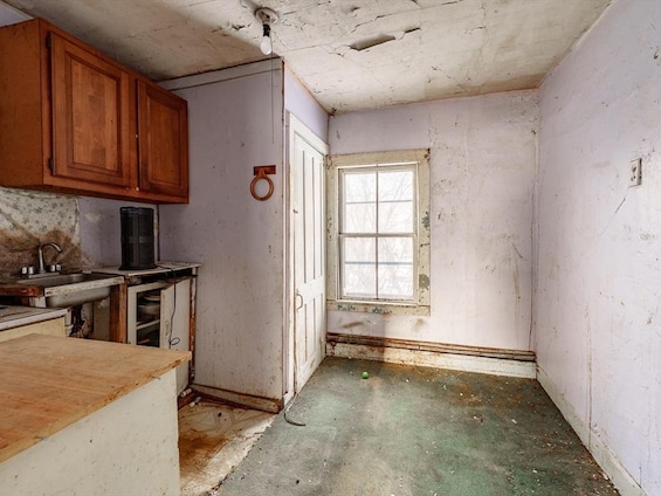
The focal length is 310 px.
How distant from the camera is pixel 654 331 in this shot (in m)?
1.34

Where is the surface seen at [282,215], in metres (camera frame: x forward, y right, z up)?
(2.25, -0.34, 0.23)

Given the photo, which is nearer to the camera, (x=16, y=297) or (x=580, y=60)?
(x=16, y=297)

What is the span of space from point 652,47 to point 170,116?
281 cm

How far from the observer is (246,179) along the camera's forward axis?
235 cm

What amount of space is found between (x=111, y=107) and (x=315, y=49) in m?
1.35

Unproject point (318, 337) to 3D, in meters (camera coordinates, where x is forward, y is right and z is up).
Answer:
(3.02, -0.11, -0.86)

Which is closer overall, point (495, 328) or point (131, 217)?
point (131, 217)

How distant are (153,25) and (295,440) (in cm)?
267

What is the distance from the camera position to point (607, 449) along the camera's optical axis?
162cm

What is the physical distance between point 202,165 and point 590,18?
2.68 meters

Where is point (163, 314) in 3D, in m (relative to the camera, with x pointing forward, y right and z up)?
(2.20, -1.16, -0.46)

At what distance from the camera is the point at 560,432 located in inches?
77.7

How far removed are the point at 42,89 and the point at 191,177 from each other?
3.24ft

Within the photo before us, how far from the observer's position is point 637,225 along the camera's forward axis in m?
1.45

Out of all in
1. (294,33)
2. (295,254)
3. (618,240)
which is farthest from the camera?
(295,254)

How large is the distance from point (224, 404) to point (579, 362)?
247cm

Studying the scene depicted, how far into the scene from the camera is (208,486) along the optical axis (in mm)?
1611

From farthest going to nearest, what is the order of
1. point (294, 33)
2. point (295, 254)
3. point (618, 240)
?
point (295, 254) > point (294, 33) > point (618, 240)

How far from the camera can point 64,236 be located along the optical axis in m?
2.10

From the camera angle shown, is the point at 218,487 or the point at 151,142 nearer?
the point at 218,487

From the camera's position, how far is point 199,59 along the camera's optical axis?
7.42ft

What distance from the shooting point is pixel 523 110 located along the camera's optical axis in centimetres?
270
